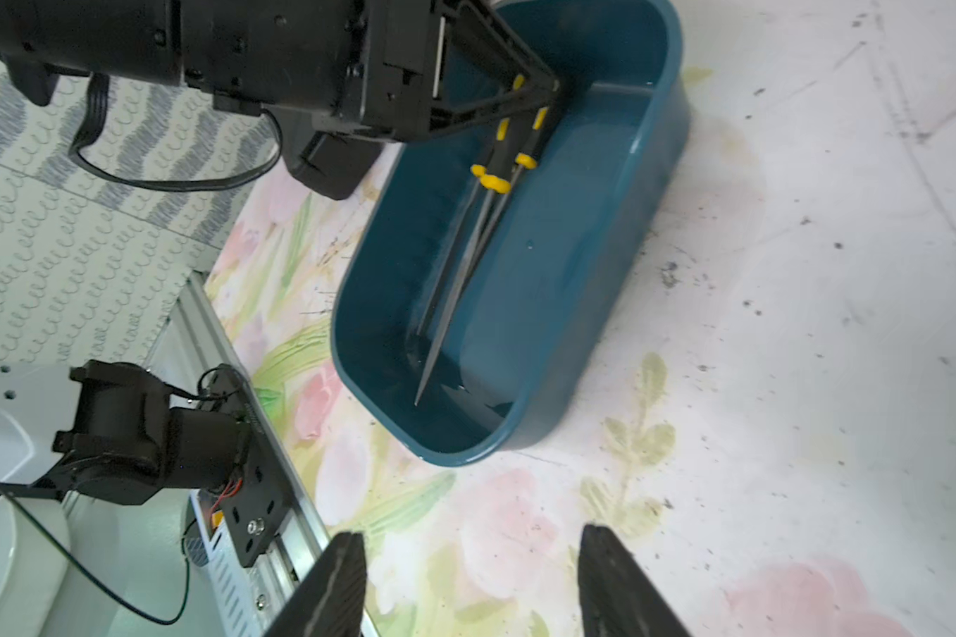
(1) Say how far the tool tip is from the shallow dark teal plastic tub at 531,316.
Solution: 0.205 metres
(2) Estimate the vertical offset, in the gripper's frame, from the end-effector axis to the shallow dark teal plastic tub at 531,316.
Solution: 0.059 metres down
